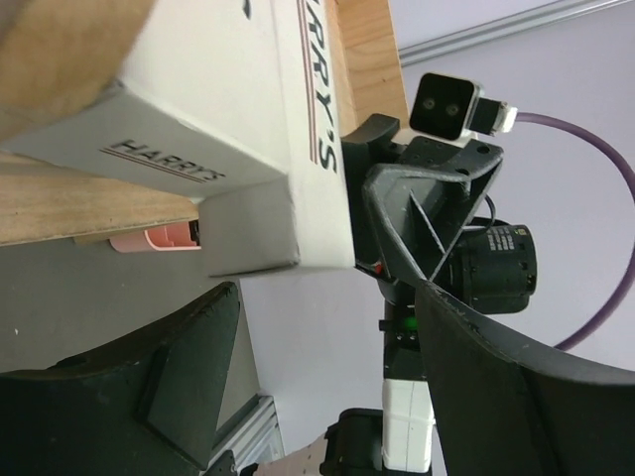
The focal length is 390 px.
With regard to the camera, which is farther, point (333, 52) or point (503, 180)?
point (503, 180)

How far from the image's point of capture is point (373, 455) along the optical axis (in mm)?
475

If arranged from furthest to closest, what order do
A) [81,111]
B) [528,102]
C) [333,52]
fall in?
[528,102] → [333,52] → [81,111]

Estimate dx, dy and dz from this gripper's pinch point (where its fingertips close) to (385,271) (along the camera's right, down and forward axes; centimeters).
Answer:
(3.3, -0.1, 6.3)

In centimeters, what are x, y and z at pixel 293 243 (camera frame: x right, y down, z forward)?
(-0.8, 0.1, 10.5)

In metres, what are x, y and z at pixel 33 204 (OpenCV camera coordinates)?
(-0.215, -0.025, 0.284)

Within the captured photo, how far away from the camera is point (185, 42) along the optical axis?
6.7cm

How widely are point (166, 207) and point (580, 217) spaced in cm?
76.7

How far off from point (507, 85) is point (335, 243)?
81.2 cm

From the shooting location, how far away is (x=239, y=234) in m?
0.11

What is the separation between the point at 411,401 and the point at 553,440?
1.155 feet

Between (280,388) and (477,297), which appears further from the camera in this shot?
(280,388)

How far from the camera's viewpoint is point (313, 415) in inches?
37.88

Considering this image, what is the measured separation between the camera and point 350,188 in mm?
235

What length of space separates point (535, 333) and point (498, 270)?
63.5 cm

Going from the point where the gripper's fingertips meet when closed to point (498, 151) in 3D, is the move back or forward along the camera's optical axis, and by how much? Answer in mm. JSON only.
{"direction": "forward", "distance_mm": 74}

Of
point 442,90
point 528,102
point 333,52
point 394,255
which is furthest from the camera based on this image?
point 528,102

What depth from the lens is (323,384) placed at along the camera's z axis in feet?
3.10

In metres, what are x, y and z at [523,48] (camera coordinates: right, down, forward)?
(0.404, -0.383, 0.771)

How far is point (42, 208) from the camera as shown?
290mm

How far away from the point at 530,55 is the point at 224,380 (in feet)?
2.90

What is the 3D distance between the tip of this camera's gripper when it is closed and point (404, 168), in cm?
6.3

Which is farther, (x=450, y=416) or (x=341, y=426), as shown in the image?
(x=341, y=426)

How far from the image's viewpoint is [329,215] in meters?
0.13

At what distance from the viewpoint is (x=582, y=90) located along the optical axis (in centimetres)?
75.0

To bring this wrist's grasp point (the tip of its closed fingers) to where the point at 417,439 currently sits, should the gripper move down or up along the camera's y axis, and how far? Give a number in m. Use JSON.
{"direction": "down", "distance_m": 0.201}

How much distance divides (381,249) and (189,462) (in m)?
0.12
